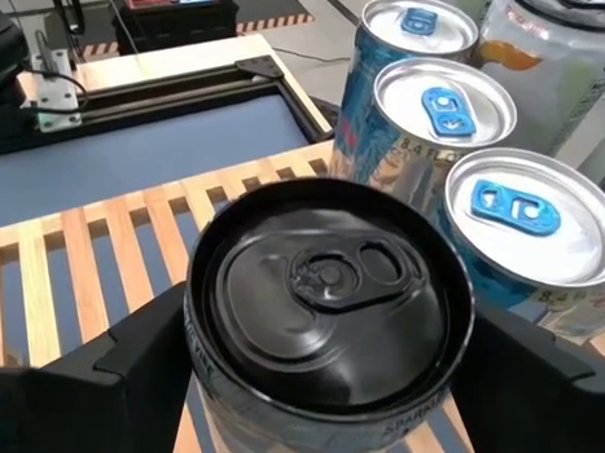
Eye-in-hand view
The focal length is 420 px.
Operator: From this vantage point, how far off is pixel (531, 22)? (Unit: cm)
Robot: About 16.0 cm.
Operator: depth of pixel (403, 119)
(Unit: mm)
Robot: About 144 mm.
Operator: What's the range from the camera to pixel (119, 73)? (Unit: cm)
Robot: About 62.8 cm.
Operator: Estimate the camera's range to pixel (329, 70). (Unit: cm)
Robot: About 220.8 cm.
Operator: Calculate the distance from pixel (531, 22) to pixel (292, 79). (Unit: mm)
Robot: About 519 mm.
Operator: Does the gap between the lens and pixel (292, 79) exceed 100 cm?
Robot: Nope.
